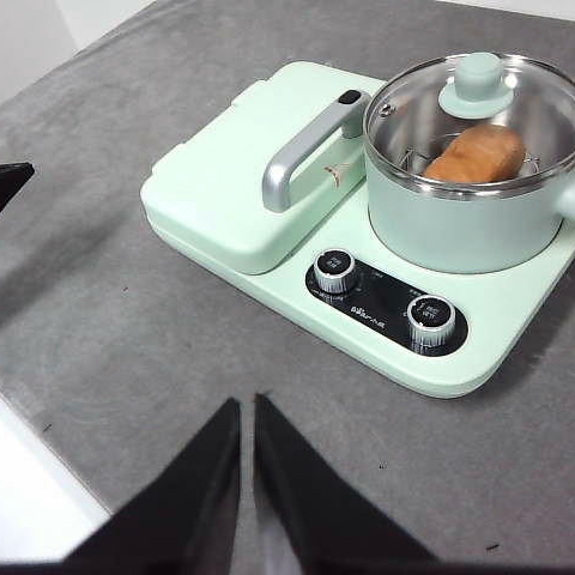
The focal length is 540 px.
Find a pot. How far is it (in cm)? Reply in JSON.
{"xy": [457, 228], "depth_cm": 38.7}
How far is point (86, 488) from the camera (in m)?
0.441
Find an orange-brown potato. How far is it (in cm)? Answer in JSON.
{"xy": [486, 155], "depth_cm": 38.4}
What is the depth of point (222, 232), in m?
0.466
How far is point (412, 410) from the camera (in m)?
0.424
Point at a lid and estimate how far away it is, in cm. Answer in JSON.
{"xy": [443, 96], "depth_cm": 39.1}
